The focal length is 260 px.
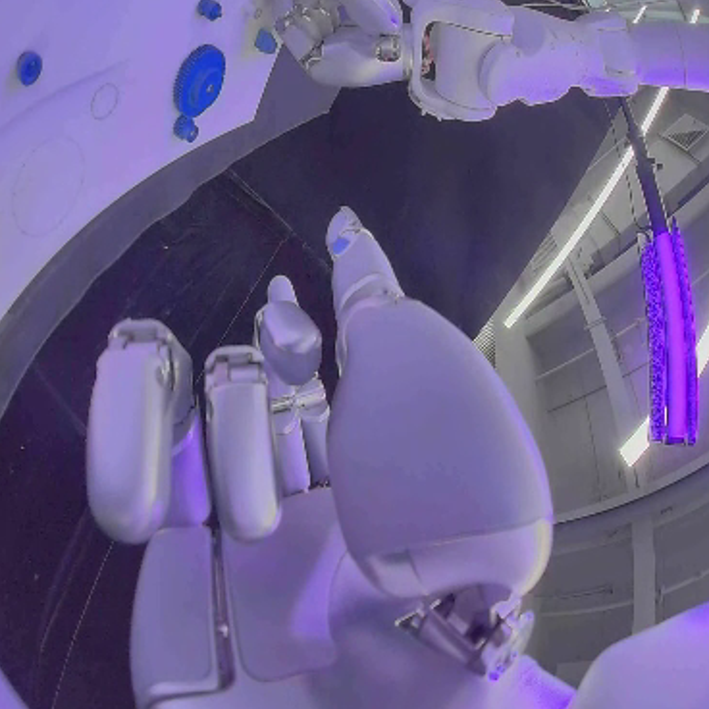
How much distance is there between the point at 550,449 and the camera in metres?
2.25

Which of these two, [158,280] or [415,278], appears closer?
[158,280]

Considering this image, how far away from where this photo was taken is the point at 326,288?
1040mm

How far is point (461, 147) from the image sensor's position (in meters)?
0.87

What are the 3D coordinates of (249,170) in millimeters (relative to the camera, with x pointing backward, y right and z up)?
(-889, -425, 586)

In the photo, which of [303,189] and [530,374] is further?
[530,374]

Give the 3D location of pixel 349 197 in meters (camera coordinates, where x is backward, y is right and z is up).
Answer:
(-0.989, -0.020, 0.515)

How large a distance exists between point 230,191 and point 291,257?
327mm

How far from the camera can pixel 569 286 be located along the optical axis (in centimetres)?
230.3

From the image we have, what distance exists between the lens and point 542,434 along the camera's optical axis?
2310 mm

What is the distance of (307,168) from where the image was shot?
91.5 centimetres

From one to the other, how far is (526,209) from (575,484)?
2273 mm

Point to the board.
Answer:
(18, 158)

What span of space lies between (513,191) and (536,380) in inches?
85.66

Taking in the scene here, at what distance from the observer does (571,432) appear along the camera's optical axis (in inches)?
85.41

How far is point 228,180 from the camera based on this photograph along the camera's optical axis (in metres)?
0.86

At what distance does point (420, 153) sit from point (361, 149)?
0.24 m
